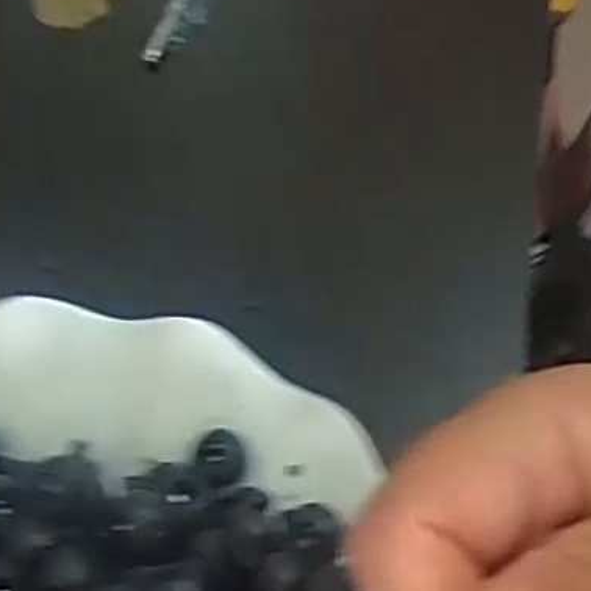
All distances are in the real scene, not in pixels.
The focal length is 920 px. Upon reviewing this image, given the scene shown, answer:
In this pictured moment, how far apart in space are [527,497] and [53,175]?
36.0 cm

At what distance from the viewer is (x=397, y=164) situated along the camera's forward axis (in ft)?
2.639

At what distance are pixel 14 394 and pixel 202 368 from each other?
0.051m

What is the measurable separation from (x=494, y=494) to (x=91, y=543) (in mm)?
104

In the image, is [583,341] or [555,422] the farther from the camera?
[583,341]

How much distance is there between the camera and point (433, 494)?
0.154m

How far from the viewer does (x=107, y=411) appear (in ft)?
0.826

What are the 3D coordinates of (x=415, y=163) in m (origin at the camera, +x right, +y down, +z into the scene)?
(0.105, -0.116, 0.808)

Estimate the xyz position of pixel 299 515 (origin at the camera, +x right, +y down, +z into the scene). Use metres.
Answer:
(0.001, 0.054, 0.225)

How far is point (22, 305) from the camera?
25.3 centimetres

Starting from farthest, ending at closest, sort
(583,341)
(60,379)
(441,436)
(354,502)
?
(583,341) → (60,379) → (354,502) → (441,436)

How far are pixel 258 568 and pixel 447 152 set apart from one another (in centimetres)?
63.0

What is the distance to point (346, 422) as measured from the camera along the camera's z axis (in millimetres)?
237

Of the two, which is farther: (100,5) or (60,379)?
(100,5)

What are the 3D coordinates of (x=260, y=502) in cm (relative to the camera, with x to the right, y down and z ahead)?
(-0.9, 5.1, 22.7)

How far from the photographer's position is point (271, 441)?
0.241 meters

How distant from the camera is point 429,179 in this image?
0.825 metres

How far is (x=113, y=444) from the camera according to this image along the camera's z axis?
250 millimetres

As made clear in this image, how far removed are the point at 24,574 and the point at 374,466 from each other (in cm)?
8.6

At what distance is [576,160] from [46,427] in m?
1.219

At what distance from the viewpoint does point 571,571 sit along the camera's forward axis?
146mm

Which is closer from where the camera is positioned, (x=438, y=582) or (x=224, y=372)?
(x=438, y=582)

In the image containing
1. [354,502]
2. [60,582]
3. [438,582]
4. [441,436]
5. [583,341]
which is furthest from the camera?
[583,341]
